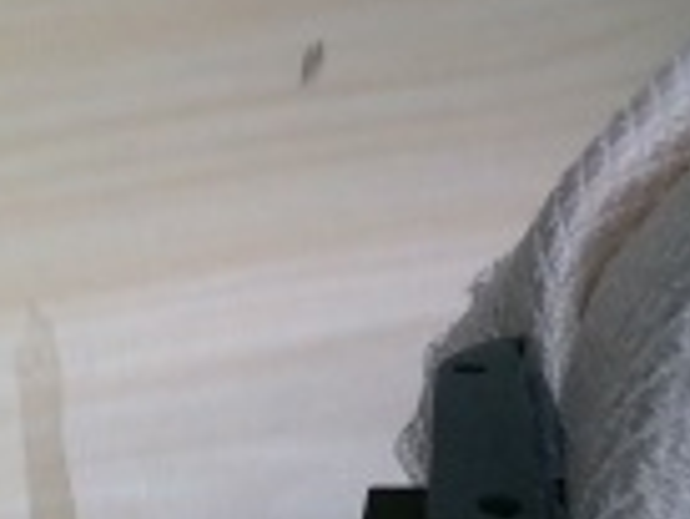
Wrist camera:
From the look of it, the surface at x=2, y=199 is 301 mm from the camera.
The small dark stain near x=52, y=496 is at a depth of 250 mm.
The image puts the surface at x=385, y=319 at a depth of 268 mm.
The surface at x=52, y=410 has a depth from the camera of 262 mm.
The image puts the surface at x=219, y=123 at a depth of 310 mm.
In the real scene, the surface at x=219, y=123 and the small dark stain near x=52, y=496 are separated by 113 mm, point to point.
